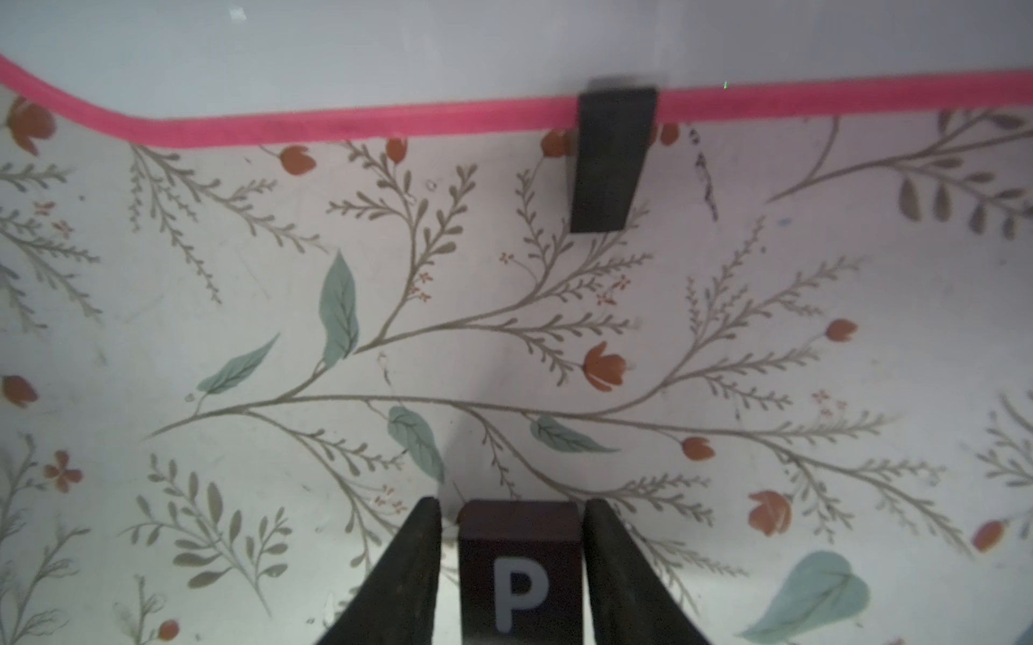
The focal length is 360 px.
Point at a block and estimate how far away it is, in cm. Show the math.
Location: (518, 538)
Edge pixels: (459, 572), (581, 572)
Apparent size = 581 - 459 = 122 px
Physical size ≈ 2.8 cm
Distance = focal length × physical size / apparent size = 360 × 2.8 / 122 = 8.3 cm
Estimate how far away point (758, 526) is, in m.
0.095
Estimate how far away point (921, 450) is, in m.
0.091
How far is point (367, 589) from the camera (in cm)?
6.6
